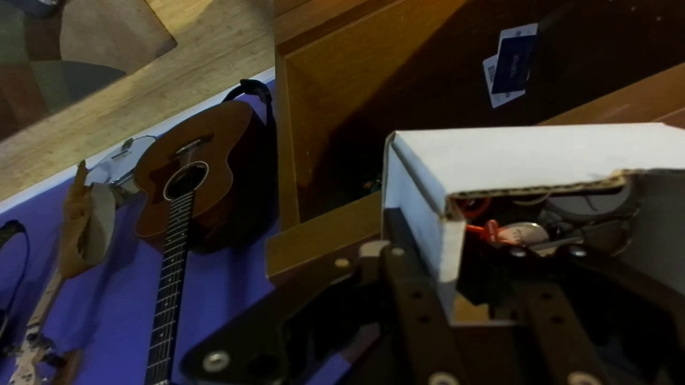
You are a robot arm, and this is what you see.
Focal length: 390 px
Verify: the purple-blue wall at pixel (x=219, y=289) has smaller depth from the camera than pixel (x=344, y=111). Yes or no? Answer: No.
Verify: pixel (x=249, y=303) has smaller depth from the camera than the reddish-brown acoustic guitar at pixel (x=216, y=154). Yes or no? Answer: Yes.
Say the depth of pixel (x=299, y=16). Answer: Approx. 62.5 centimetres.
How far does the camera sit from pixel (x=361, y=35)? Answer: Approx. 52.2 centimetres.
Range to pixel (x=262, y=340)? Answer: Approx. 8.9 centimetres.
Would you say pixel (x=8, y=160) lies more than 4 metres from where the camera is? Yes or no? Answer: No.
